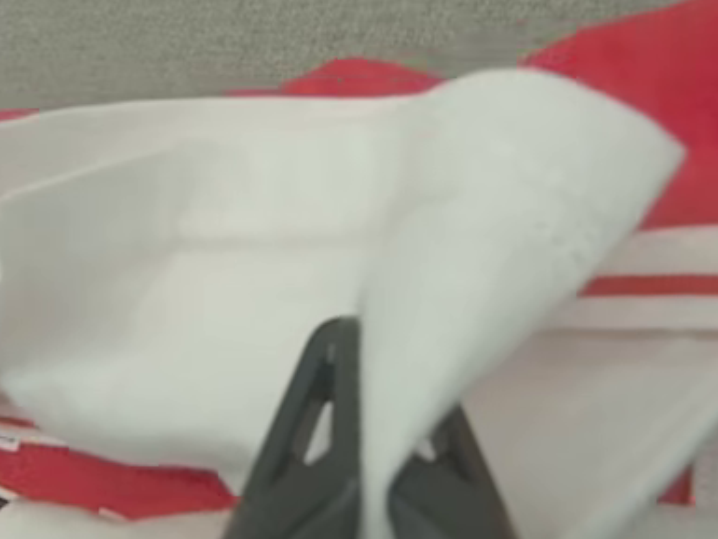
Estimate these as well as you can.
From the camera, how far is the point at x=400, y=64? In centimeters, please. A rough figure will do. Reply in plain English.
Roughly 19 centimeters from the viewpoint.
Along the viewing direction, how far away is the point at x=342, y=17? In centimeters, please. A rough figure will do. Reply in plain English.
Somewhere near 21 centimeters.
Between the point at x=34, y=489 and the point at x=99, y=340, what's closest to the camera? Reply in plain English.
The point at x=99, y=340, it seems.
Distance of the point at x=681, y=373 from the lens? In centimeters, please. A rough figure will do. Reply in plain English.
About 12 centimeters.
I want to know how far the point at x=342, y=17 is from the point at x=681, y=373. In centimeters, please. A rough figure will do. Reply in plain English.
roughly 13 centimeters
